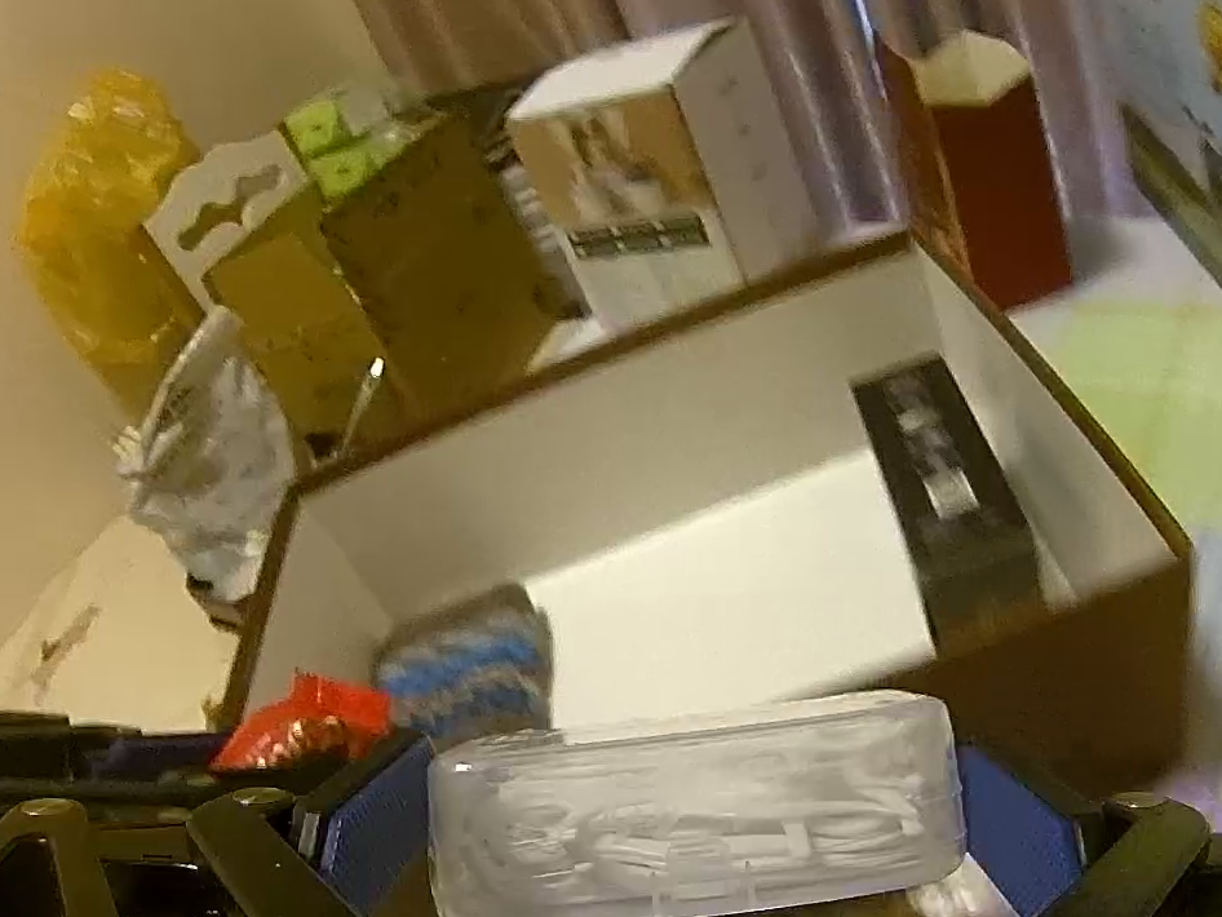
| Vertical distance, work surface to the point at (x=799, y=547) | 0.0 centimetres |
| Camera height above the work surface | 32.0 centimetres |
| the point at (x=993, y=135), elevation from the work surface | 11.5 centimetres |
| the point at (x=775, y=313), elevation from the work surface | 10.0 centimetres |
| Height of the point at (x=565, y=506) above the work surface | 4.3 centimetres |
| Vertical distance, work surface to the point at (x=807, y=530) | 0.0 centimetres |
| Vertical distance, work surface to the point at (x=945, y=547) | 8.1 centimetres |
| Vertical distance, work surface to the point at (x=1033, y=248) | 3.7 centimetres |
